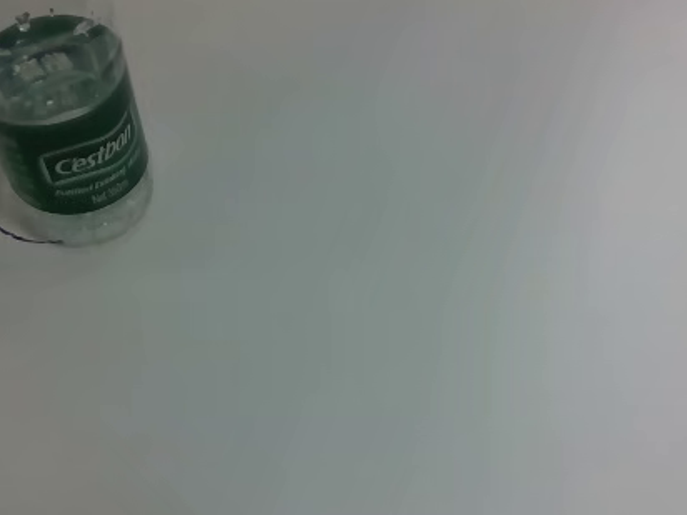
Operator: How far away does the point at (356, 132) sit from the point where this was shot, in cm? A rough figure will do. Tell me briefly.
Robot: The point at (356, 132) sits 48 cm from the camera.
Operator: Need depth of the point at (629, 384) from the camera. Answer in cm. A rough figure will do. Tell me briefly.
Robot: The z-distance from the camera to the point at (629, 384) is 40 cm.
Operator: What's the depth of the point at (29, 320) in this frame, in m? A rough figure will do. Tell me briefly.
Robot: The point at (29, 320) has a depth from the camera of 0.41 m.
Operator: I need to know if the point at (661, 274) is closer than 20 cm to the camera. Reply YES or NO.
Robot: NO.
